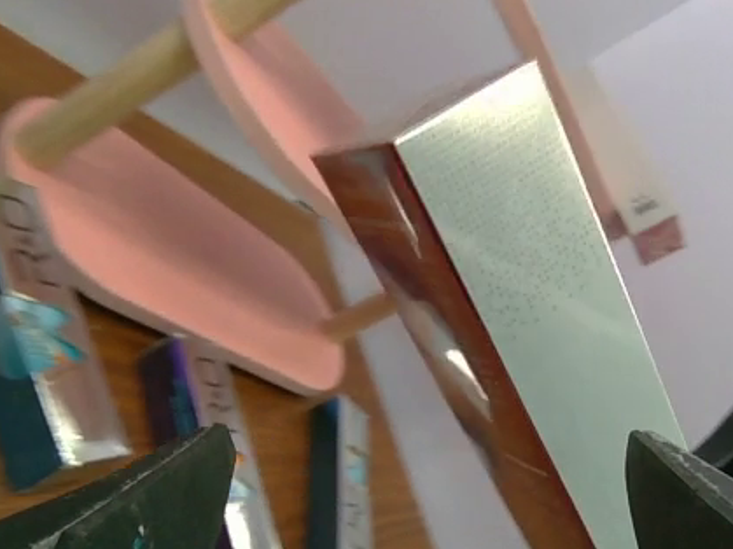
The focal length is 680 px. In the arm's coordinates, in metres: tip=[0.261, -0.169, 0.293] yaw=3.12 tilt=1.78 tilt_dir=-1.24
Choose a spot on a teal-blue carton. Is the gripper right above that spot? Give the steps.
Teal-blue carton: at (7, 280)
Going straight down, the gripper lands: left of the image
Offset right in the image ≈ -0.081 m, after correcting for the viewing angle (in raw pixels, the point is right of the landing spot)
Offset up in the image ≈ 0.235 m
Image right, in the arm's axes = (cos(yaw), sin(yaw)) = (cos(3.12), sin(3.12)) = (-1.000, 0.022)
Image up, in the arm's axes = (-sin(yaw), cos(yaw)) = (-0.022, -1.000)
Move = offset right × image right + offset up × image up = -0.081 × (-1.000, 0.022) + 0.235 × (-0.022, -1.000) = (0.076, -0.237) m
Goal = tip + move = (0.261, -0.169) + (0.076, -0.237) = (0.337, -0.406) m
Distance to move = √(0.076² + (-0.237)²) = 0.249 m
Lined up (within 0.02 m)? 0.249 ≥ 0.02, so no
